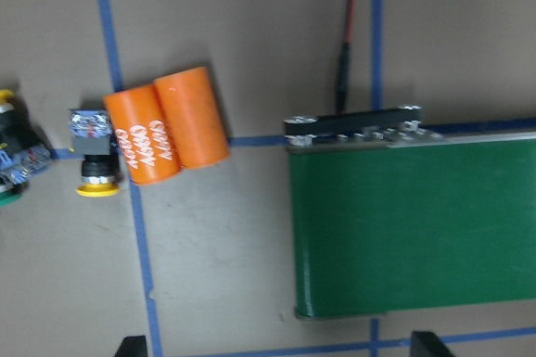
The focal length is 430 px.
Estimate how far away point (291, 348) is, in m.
0.48
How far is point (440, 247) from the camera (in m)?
0.37
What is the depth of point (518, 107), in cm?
41.8
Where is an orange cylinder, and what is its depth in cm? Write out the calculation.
Pixel: (186, 96)
Edges: (179, 73), (206, 165)
Apparent span = sqrt((206 - 179)**2 + (165 - 73)**2) = 96 px
Physical span ~ 8.1 cm
Distance from the camera = focal length * physical span / apparent span = 430 * 8.1 / 96 = 36.3 cm
